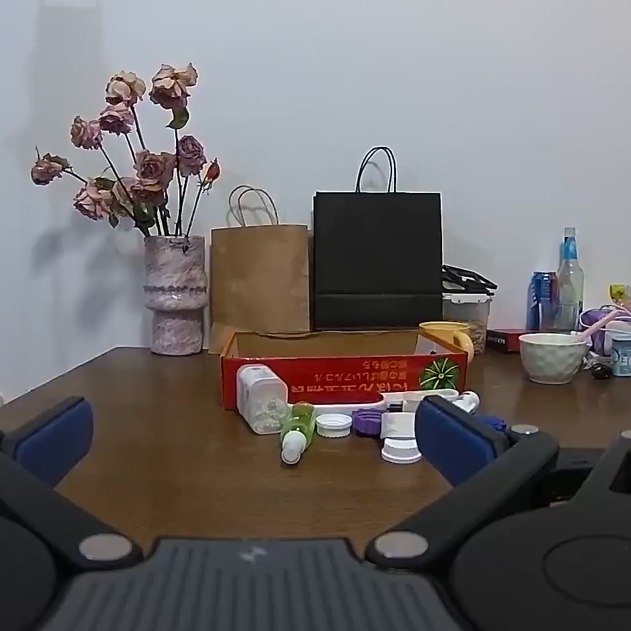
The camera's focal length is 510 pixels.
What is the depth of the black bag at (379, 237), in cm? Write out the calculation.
True size ~ 25.4 cm
Edge pixels: (313, 239), (440, 237)
Size in pixels = sqrt((440 - 313)**2 + (239 - 237)**2) = 127 px
Distance = focal length * true size / size in pixels = 510 * 25.4 / 127 = 102.0 cm
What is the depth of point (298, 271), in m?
1.020
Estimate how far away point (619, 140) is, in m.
1.004
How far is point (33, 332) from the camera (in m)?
1.160
